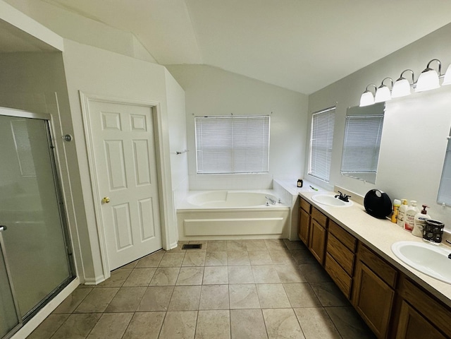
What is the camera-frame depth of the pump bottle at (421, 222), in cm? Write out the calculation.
Edges: (426, 205), (413, 235)
True size across the line of sight: about 25.2 cm
Size in the image = sqrt((426 - 413)^2 + (235 - 205)^2) = 33 px
Focal length: about 180 px
Distance from the camera = focal length * true size / size in the image = 180 * 25.2 / 33 = 137.5 cm
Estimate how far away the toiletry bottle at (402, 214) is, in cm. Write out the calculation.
Edges: (404, 199), (399, 225)
True size across the line of sight: about 23.4 cm
Size in the image = sqrt((404 - 399)^2 + (225 - 199)^2) = 26 px
Distance from the camera = focal length * true size / size in the image = 180 * 23.4 / 26 = 162.0 cm
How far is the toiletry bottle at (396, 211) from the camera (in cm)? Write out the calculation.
Edges: (398, 199), (392, 222)
True size across the line of sight: about 21.4 cm
Size in the image = sqrt((398 - 392)^2 + (222 - 199)^2) = 24 px
Distance from the camera = focal length * true size / size in the image = 180 * 21.4 / 24 = 160.5 cm
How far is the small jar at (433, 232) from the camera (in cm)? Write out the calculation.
Edges: (435, 220), (431, 242)
True size across the line of sight: about 15.8 cm
Size in the image = sqrt((435 - 431)^2 + (242 - 220)^2) = 22 px
Distance from the camera = focal length * true size / size in the image = 180 * 15.8 / 22 = 129.3 cm
